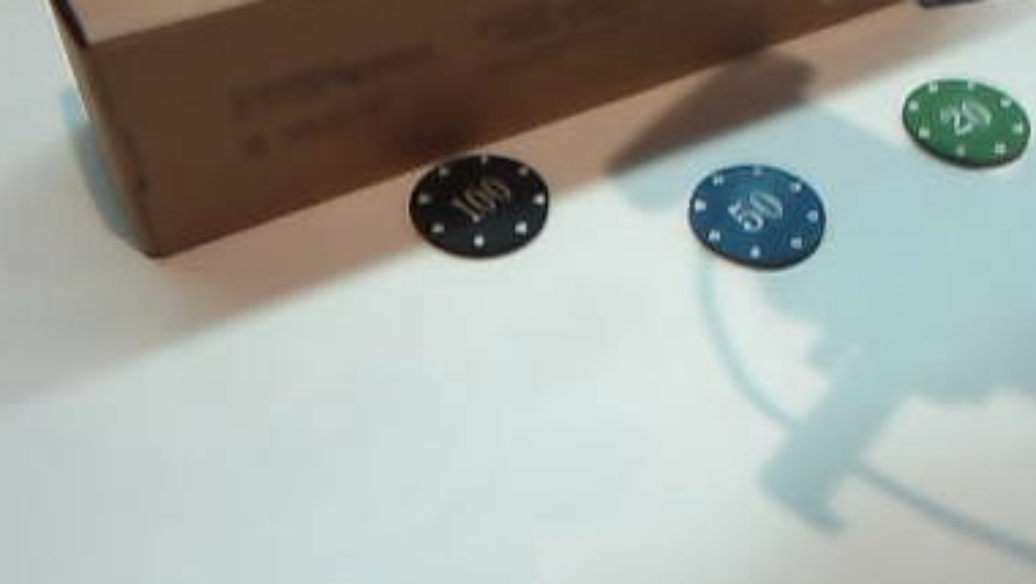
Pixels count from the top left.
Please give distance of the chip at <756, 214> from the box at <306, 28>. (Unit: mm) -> 130
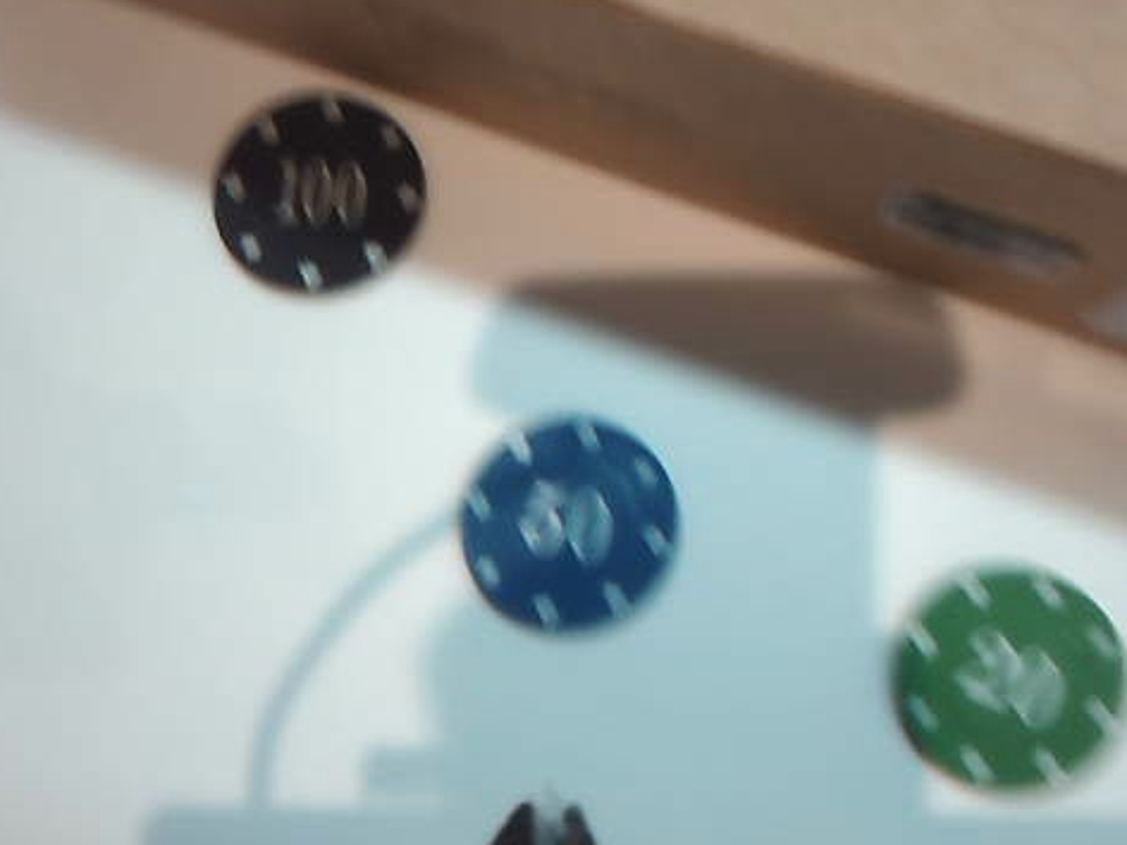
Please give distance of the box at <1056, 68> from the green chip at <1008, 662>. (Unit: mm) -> 103
